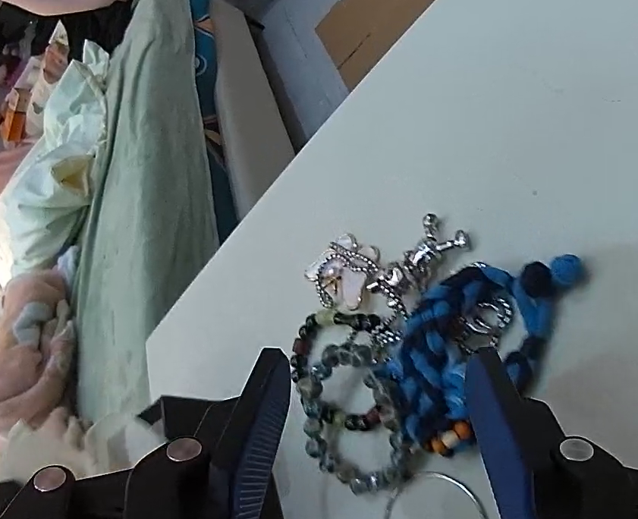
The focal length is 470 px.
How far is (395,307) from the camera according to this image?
186 millimetres

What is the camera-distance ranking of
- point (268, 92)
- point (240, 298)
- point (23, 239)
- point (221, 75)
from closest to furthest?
point (240, 298)
point (23, 239)
point (221, 75)
point (268, 92)

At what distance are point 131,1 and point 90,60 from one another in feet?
0.668

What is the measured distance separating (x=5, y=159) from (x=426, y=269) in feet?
6.362

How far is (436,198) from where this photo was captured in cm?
18.4

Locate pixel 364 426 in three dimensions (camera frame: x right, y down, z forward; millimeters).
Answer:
(18, 69, 185)

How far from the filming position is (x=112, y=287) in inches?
20.79

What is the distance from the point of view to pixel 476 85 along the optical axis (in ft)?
0.583

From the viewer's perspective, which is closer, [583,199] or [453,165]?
[583,199]

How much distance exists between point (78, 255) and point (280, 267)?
0.618 m

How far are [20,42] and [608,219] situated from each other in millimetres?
2778

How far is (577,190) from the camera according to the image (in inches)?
5.36

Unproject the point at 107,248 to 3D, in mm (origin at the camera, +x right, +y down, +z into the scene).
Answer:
(-289, -13, 591)

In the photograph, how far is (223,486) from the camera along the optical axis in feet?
0.240

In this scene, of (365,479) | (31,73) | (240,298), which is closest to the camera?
(365,479)

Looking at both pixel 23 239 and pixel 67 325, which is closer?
pixel 67 325

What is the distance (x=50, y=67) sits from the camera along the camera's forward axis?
4.655 feet

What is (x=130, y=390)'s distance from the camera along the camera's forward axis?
0.412 metres

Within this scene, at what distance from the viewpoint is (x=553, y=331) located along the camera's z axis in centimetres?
13.5

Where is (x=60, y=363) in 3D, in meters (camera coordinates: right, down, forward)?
(-0.358, 0.142, 0.561)

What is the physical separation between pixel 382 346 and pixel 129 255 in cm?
41.1

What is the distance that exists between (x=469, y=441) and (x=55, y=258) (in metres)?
0.821

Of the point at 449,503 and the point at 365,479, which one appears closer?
the point at 449,503
